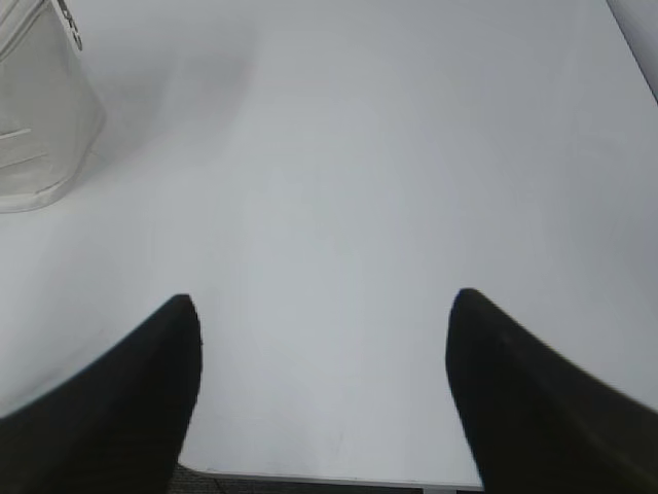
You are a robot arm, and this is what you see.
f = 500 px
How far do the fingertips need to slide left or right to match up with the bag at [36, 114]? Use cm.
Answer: Just about 20.8 cm to the left.
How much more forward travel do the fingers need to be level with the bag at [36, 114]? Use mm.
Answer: Looks like 282 mm.
